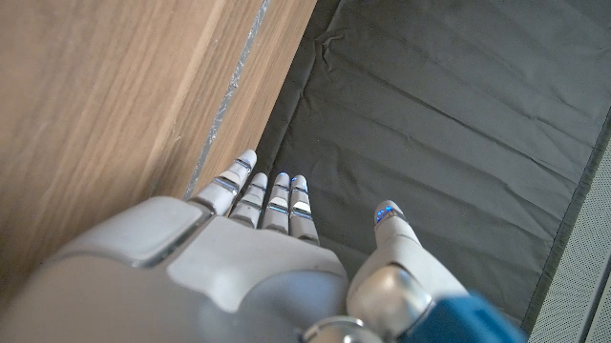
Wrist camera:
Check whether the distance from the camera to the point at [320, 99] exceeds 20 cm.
Yes

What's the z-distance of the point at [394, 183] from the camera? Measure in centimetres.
It's about 52.6 cm away.

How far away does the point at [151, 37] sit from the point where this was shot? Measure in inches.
4.8 in from the camera.

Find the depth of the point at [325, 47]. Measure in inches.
That's 20.1 in.

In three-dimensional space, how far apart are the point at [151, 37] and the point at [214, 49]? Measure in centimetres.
Close to 7.0 cm.

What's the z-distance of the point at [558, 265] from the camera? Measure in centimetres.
About 55.7 cm.

